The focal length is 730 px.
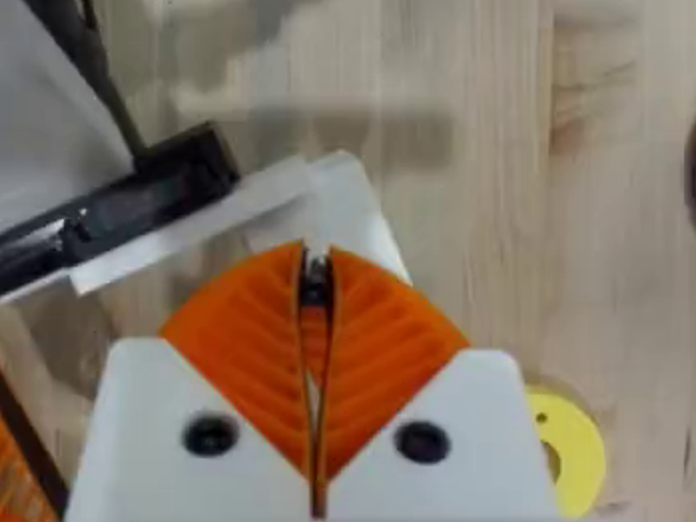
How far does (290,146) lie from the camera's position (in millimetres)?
388

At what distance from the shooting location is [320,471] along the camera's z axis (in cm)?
11.8

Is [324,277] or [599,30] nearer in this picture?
[324,277]

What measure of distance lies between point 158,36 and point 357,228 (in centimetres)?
21.3

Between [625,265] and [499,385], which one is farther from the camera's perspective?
[625,265]

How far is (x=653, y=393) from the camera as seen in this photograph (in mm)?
443

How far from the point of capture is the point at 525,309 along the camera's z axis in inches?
16.66

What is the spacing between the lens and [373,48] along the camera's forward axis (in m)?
0.385

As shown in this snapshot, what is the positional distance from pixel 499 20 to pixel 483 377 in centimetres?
30.3

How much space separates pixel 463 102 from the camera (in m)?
0.397

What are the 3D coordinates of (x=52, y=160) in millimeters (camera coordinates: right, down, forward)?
(-71, -24, 169)

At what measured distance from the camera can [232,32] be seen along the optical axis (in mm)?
373

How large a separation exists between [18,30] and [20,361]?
0.970 ft

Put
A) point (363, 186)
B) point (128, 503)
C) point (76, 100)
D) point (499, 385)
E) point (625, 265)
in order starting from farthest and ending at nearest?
point (625, 265)
point (363, 186)
point (76, 100)
point (499, 385)
point (128, 503)

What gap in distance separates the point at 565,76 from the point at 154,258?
285 mm

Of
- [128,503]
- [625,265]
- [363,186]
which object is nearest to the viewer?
[128,503]

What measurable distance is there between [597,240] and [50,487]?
1.030 ft

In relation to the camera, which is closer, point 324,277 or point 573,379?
point 324,277

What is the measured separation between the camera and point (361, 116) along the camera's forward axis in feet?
1.280

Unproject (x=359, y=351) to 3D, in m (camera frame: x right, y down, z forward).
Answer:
(0.002, 0.017, 0.141)

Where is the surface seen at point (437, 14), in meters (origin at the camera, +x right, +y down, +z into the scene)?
(0.047, -0.130, 0.387)

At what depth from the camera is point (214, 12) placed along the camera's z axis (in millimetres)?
370

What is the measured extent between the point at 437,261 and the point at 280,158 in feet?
0.344
